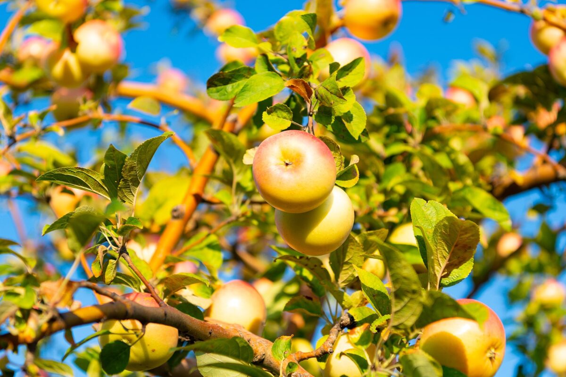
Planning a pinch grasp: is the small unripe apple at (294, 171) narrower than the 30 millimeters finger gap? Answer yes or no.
no
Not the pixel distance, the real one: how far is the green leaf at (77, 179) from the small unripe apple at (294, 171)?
173 millimeters
